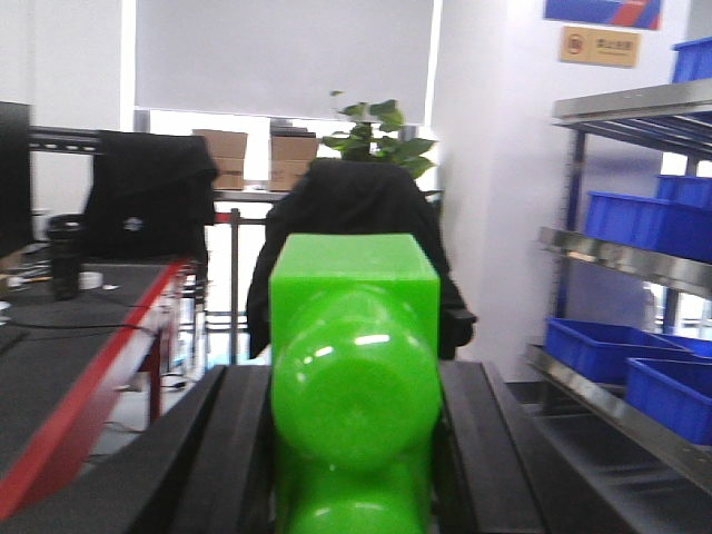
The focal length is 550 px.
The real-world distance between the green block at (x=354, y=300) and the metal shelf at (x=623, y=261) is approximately 2.0 metres.
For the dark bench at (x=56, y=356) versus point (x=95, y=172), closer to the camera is the dark bench at (x=56, y=356).
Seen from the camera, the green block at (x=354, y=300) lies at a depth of 0.1 metres.
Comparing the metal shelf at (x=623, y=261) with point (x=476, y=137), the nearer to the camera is the metal shelf at (x=623, y=261).
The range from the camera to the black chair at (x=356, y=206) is 1.7 metres.
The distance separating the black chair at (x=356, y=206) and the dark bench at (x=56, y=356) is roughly 1.0 metres.
